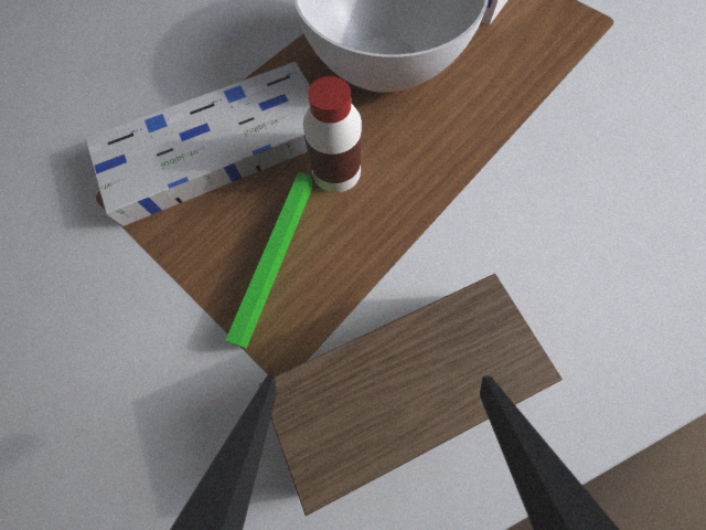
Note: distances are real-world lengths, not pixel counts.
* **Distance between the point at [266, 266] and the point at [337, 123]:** 12 cm
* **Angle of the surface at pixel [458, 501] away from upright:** 90 deg
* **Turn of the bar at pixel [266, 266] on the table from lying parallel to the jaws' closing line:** 73 deg
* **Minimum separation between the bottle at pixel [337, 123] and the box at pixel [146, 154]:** 1 cm
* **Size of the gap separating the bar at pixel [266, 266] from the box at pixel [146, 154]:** 3 cm
